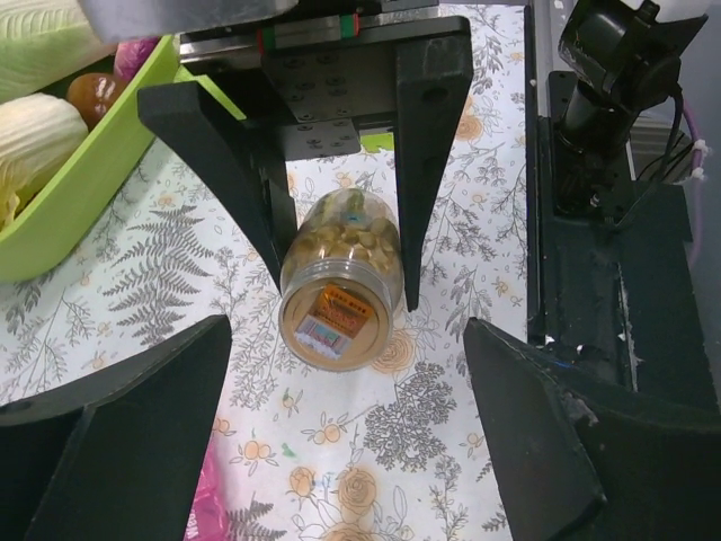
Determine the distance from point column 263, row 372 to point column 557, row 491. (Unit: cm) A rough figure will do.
Straight line: 29 centimeters.
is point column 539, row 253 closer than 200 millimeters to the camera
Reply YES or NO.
NO
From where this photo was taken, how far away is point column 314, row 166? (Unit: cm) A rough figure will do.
Close to 46 centimeters.
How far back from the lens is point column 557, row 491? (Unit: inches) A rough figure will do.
Approximately 3 inches.
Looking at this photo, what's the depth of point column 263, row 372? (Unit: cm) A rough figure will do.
Roughly 35 centimeters from the viewpoint.
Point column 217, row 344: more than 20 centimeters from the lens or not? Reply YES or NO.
NO
